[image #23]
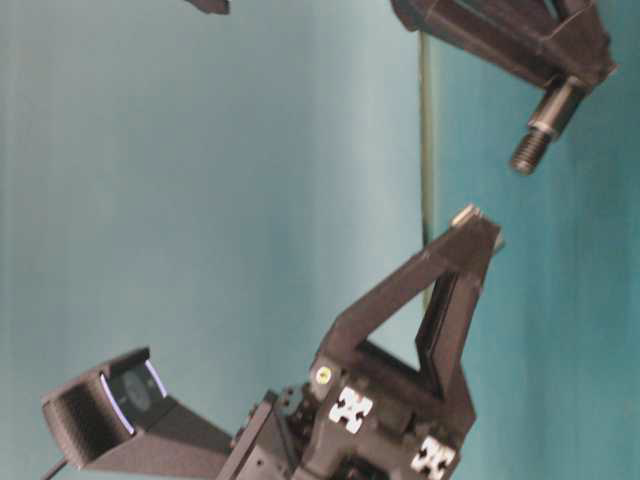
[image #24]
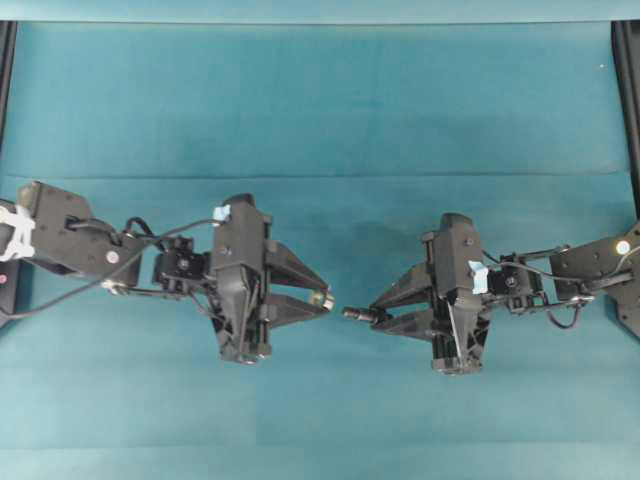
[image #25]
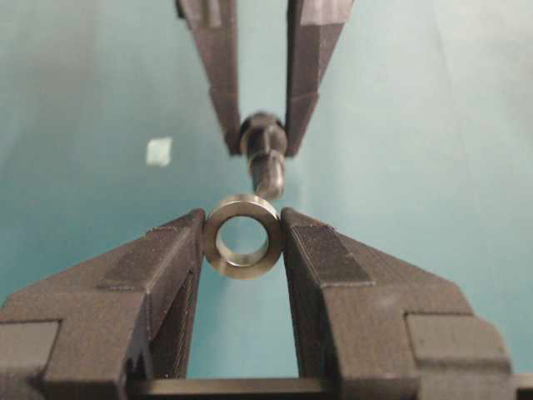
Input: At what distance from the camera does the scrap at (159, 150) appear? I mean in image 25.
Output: 29 cm
